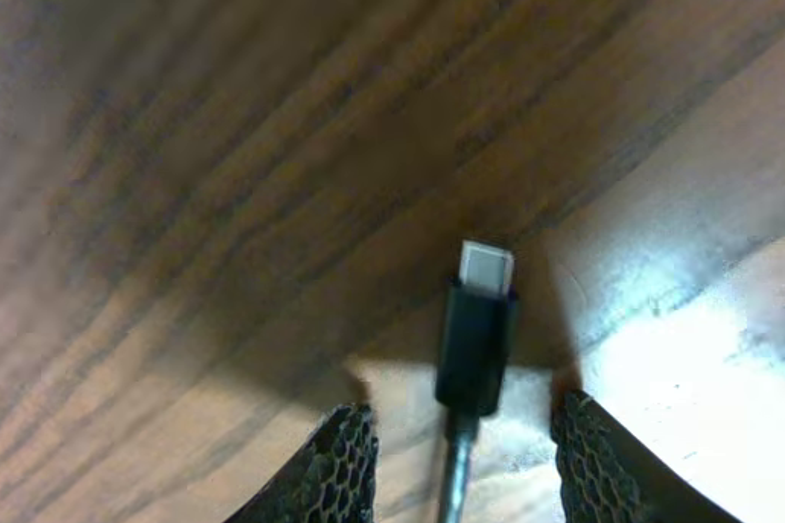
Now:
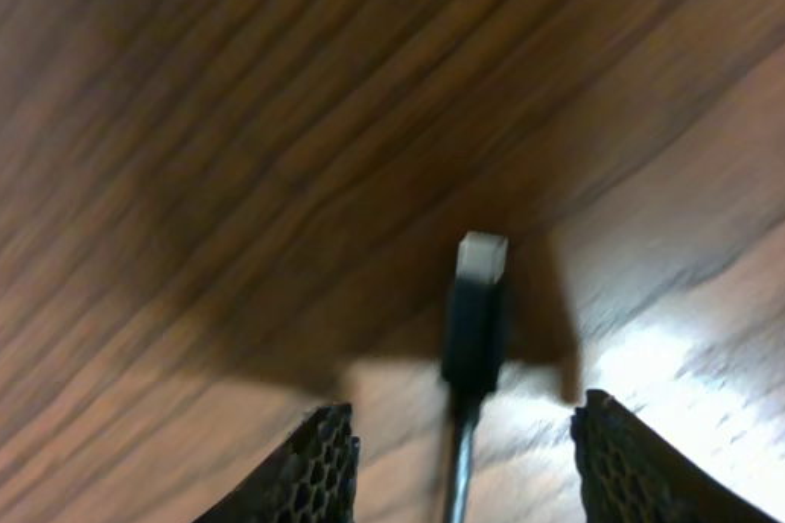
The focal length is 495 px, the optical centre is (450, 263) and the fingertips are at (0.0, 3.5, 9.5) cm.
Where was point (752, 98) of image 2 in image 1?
[724, 114]
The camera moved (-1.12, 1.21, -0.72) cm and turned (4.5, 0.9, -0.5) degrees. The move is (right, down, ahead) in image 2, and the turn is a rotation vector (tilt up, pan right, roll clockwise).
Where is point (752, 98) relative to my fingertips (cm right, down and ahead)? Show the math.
Match in image 1: (724, 114)
Lens distortion: small
Without the rotation = (724, 114) rotated by (-4.5, -0.9, 0.5) degrees = (710, 159)
Parallax in y = 159 - 98 = 61 px
Pixels from centre = 159 - 263 = -104 px
Depth = (focal length · move down - pixels from centre · move ahead) / parallax = (495 · 1.21 - (-104) · (-0.72)) / 61 = (598.95 - 74.88) / 61 = 524.07 / 61 = 8.6 cm
Right of the camera = (x - centre x) · depth / focal length = (752 - 450) · 8.6 / 495 = 5.2 cm
Down from the camera = (y - centre y) · depth / focal length = (98 - 263) · 8.6 / 495 = -2.9 cm
From the fingertips = (right, down, depth) - fingertips = (5.2, -2.9, 8.6) - (0.0, 3.5, 9.5) = (5.2, -6.4, -0.9) cm
Is that point where the fingertips would close? no
